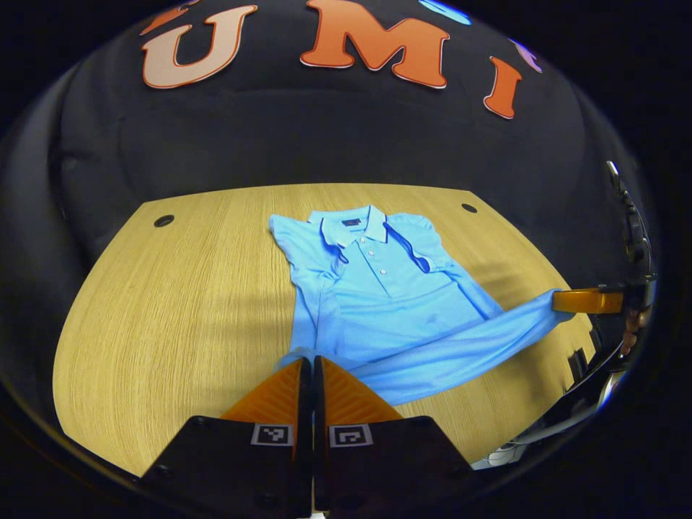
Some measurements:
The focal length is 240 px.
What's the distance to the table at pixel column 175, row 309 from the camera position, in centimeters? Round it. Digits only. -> 27
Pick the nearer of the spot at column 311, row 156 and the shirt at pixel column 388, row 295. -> shirt at pixel column 388, row 295
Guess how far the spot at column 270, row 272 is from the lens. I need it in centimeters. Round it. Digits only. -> 36
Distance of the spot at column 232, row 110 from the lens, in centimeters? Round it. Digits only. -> 37
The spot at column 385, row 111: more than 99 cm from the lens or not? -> No
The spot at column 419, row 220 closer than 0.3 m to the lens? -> No
